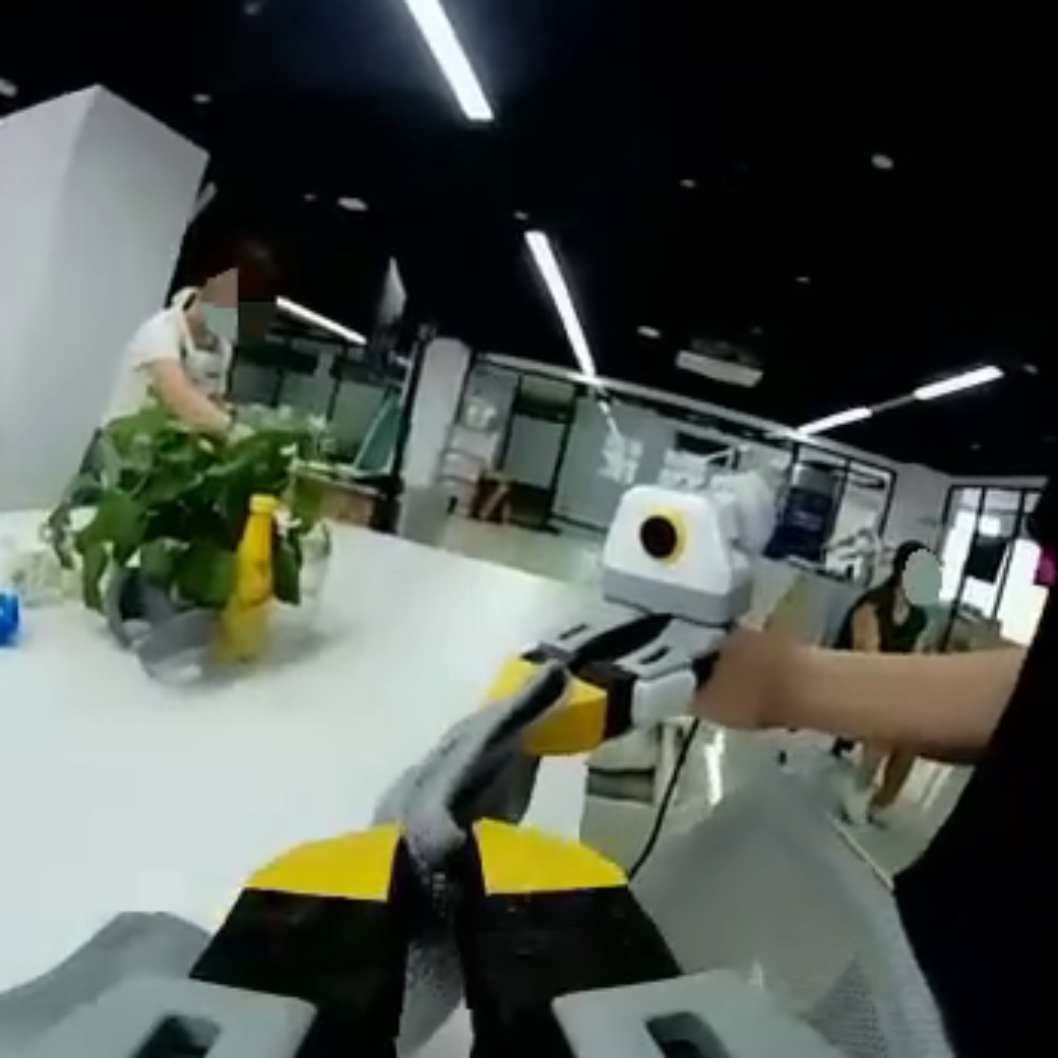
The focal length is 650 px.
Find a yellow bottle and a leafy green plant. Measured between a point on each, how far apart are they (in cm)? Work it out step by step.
Yellow bottle: pixel (248, 614), depth ≈ 75.7 cm
Leafy green plant: pixel (172, 489), depth ≈ 72.8 cm
Difference in the image plane ≈ 17.7 cm
Depth difference = 75.7 - 72.8 = 2.9 cm
Total distance = sqrt(difference in the image plane^2 + depth difference^2) = sqrt(17.7^2 + 2.9^2) = 17.9 cm
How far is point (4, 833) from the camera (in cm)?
33.9
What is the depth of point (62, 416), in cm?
290.6
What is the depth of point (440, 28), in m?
1.816
